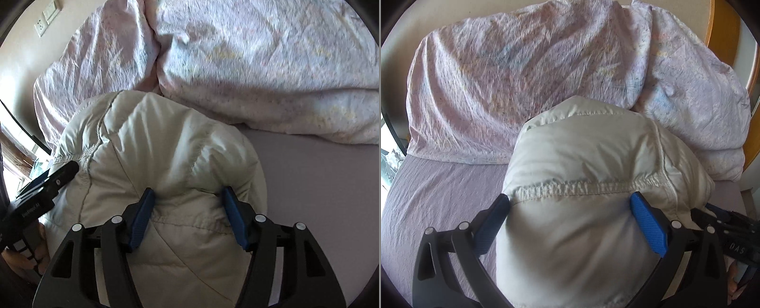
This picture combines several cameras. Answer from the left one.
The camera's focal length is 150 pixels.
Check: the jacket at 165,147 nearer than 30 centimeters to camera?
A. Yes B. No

A

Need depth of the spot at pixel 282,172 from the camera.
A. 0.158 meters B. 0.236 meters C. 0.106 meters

A

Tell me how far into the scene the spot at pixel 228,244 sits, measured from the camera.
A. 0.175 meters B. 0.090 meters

B

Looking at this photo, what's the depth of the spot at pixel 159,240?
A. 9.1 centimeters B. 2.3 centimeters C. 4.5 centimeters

A

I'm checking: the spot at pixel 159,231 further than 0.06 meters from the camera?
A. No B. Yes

B

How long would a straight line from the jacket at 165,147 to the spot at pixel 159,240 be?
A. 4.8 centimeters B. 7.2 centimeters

B

